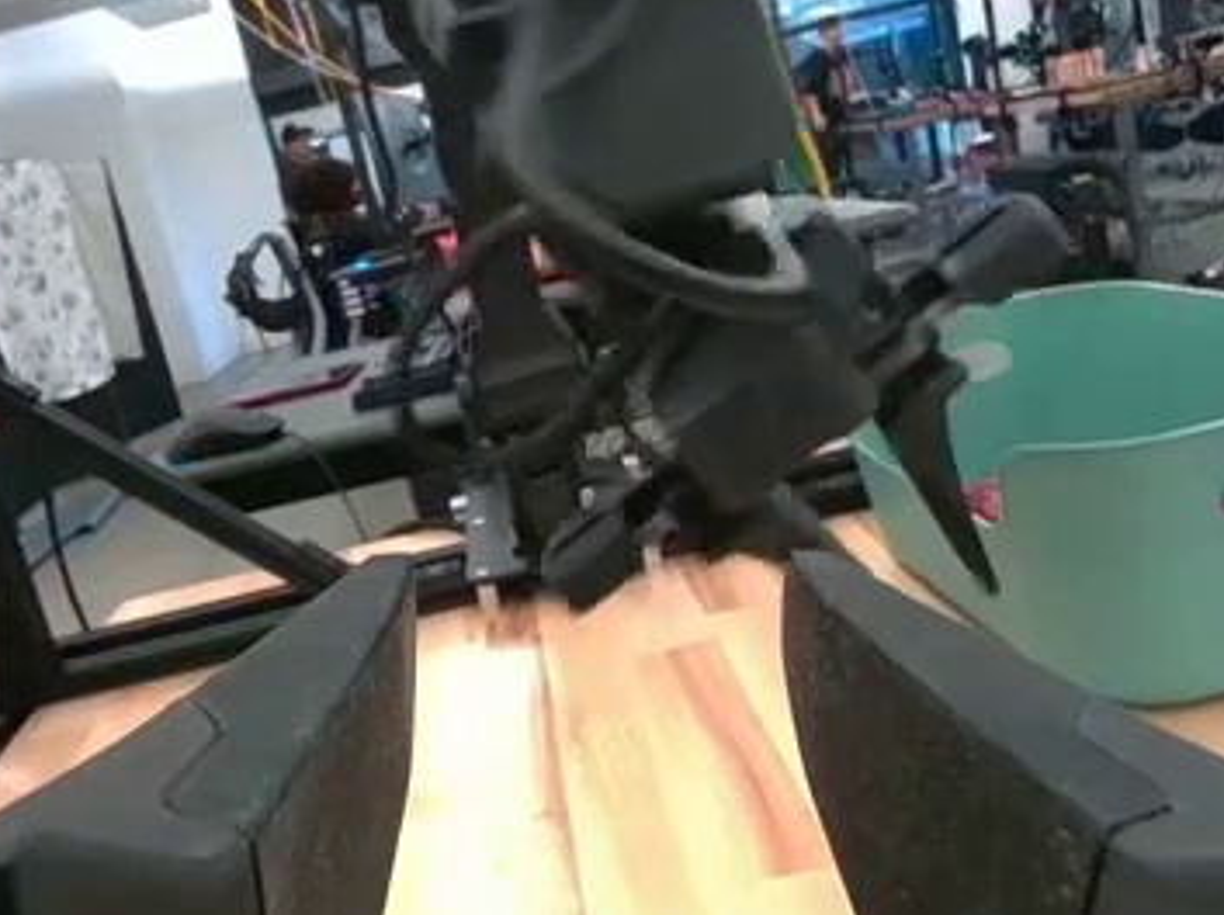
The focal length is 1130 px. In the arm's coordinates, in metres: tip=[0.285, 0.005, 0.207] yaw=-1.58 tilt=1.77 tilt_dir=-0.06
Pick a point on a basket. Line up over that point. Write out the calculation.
Basket: pixel (1201, 431)
Spot straight below the gripper: below the image
Gap right in the image: about 0.222 m
Gap up in the image: about 0.279 m
Image right, in the arm's axes = (cos(yaw), sin(yaw)) = (cos(-1.58), sin(-1.58)) = (-0.009, -1.000)
Image up, in the arm's axes = (-sin(yaw), cos(yaw)) = (1.000, -0.009)
Move = gap right * image right + gap up * image up = 0.222 * (-0.009, -1.000) + 0.279 * (1.000, -0.009) = (0.277, -0.225) m
Target = tip + move = (0.285, 0.005) + (0.277, -0.225) = (0.562, -0.220) m
Distance to move = sqrt(0.277^2 + (-0.225)^2) = 0.357 m
Lined up to begin with (within 0.02 m)? 0.357 >= 0.02, so no
